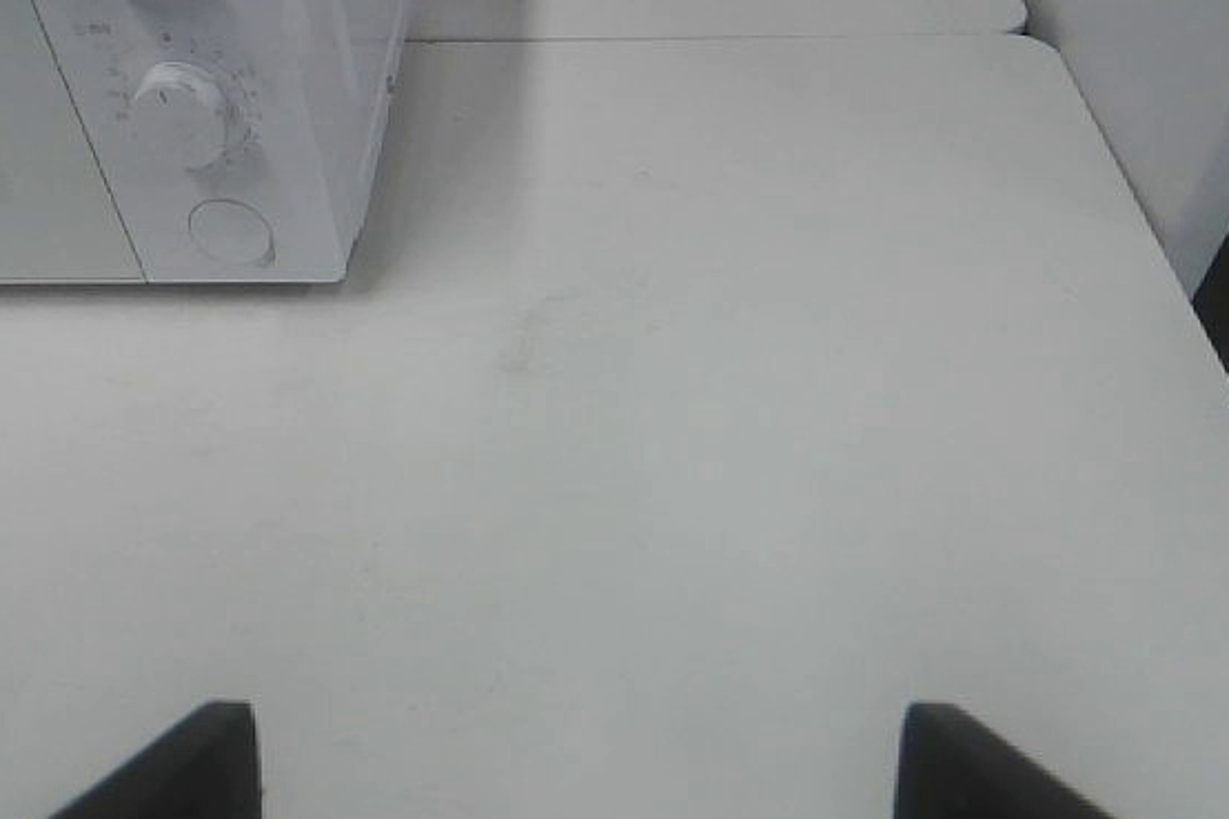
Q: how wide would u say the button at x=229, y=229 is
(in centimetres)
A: 3.6 cm
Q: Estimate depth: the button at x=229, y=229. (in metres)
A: 0.493 m
